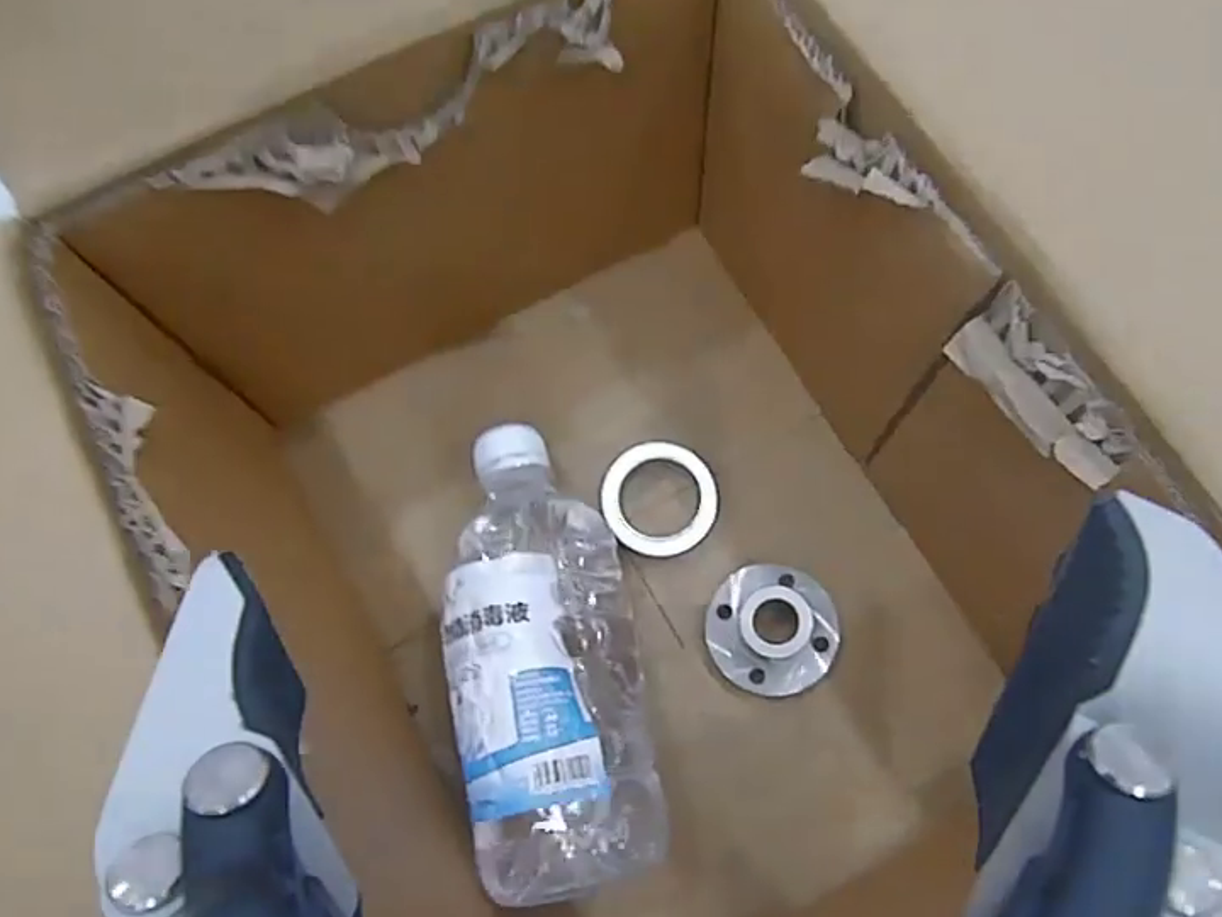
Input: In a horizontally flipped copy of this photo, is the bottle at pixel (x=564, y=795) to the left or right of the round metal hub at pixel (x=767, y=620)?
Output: right
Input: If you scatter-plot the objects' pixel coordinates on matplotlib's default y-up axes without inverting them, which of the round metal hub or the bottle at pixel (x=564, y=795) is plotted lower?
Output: the round metal hub
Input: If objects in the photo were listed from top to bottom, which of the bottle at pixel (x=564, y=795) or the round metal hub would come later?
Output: the bottle
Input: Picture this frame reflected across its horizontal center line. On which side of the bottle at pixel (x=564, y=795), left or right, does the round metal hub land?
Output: right
